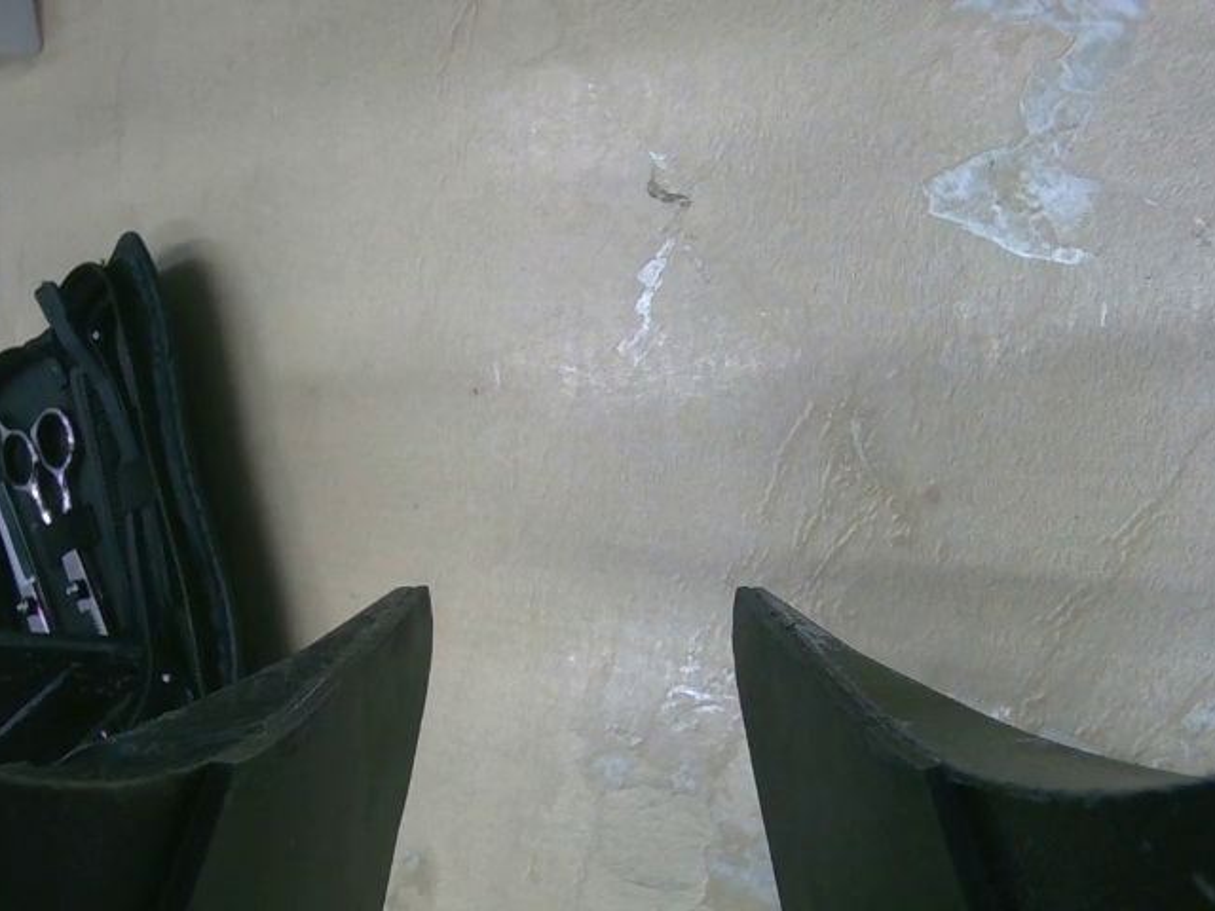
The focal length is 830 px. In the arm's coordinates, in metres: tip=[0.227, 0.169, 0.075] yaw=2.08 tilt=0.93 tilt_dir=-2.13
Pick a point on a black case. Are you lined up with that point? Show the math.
Black case: at (95, 369)
Spot straight below the gripper: (720, 566)
Error right in the picture ≈ -0.203 m
Error up in the picture ≈ 0.055 m
Picture right, in the arm's axes = (cos(yaw), sin(yaw)) = (cos(2.08), sin(2.08)) = (-0.487, 0.873)
Picture up, in the arm's axes = (-sin(yaw), cos(yaw)) = (-0.873, -0.487)
Move = error right × picture right + error up × picture up = -0.203 × (-0.487, 0.873) + 0.055 × (-0.873, -0.487) = (0.051, -0.204) m
Goal = tip + move = (0.227, 0.169) + (0.051, -0.204) = (0.278, -0.035) m
Distance to move = √(0.051² + (-0.204)²) = 0.210 m
Lined up (within 0.02 m)? 0.210 ≥ 0.02, so no
